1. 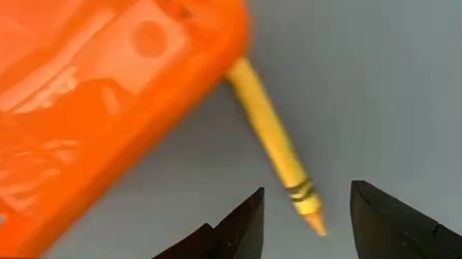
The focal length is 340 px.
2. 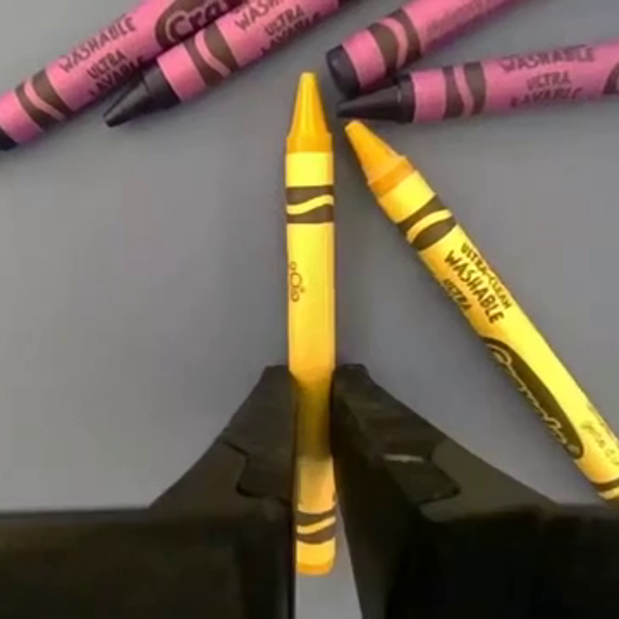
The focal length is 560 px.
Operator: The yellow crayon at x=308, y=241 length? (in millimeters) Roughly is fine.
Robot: I'd put the yellow crayon at x=308, y=241 at 91 mm.
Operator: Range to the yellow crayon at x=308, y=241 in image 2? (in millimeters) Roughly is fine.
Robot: Somewhere near 94 mm.
